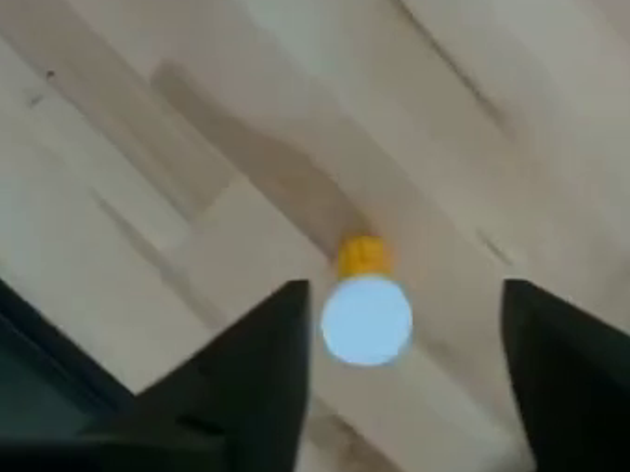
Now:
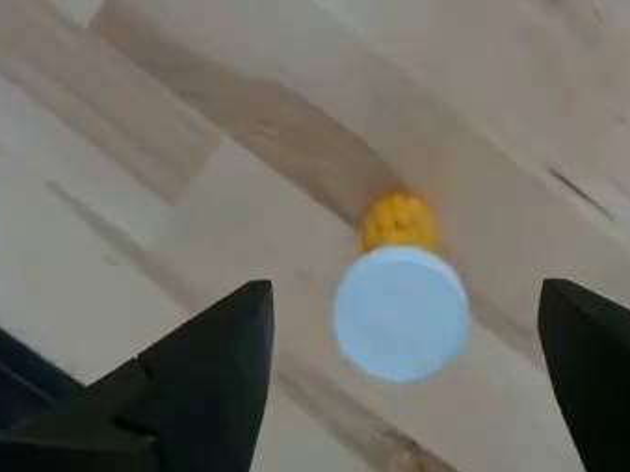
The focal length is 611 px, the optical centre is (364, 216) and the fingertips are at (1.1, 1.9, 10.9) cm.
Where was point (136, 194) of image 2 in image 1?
[162, 210]
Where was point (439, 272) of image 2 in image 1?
[398, 294]
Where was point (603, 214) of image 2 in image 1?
[512, 269]
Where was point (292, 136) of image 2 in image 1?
[291, 182]
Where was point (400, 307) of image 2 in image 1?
[368, 316]
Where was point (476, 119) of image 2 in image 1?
[430, 189]
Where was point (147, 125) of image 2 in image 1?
[180, 159]
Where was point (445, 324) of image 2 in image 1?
[397, 330]
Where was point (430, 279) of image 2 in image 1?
[391, 299]
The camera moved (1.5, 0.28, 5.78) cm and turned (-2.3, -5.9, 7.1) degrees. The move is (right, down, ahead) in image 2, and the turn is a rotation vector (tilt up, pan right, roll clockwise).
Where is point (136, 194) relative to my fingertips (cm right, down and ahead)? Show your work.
Match in image 1: (162, 210)
Lens distortion: small
With the camera's turn undone = (162, 210) rotated by (2.3, 5.9, -7.1) degrees = (229, 207)
Shift in x = 229 - 136 = 93 px
Pixels from centre = 229 - 364 = -135 px
Depth = (focal length · move right - pixels from centre · move ahead) / shift = (611 · 1.5 - (-135) · 5.78) / 93 = (916.5 - (-780.3)) / 93 = 1696.8 / 93 = 18.2 cm
Right of the camera = (x - centre x) · depth / focal length = (136 - 364) · 18.2 / 611 = -6.8 cm
Down from the camera = (y - centre y) · depth / focal length = (194 - 216) · 18.2 / 611 = -0.7 cm
From the fingertips = (right, down, depth) - fingertips = (-6.8, -0.7, 18.2) - (1.1, 1.9, 10.9) = (-7.9, -2.6, 7.3) cm
Between the fingers? no
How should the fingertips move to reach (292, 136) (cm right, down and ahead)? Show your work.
Match in image 1: (291, 182)
Lens distortion: small
With the camera's turn undone = (291, 182) rotated by (2.3, 5.9, -7.1) degrees = (349, 163)
Shift in x = 349 - 292 = 57 px
Pixels from centre = 349 - 364 = -15 px
Depth = (focal length · move right - pixels from centre · move ahead) / shift = (611 · 1.5 - (-15) · 5.78) / 57 = (916.5 - (-86.7)) / 57 = 1003.2 / 57 = 17.6 cm
Right of the camera = (x - centre x) · depth / focal length = (292 - 364) · 17.6 / 611 = -2.1 cm
Down from the camera = (y - centre y) · depth / focal length = (136 - 216) · 17.6 / 611 = -2.3 cm
From the fingertips = (right, down, depth) - fingertips = (-2.1, -2.3, 17.6) - (1.1, 1.9, 10.9) = (-3.2, -4.2, 6.7) cm
Between the fingers? no
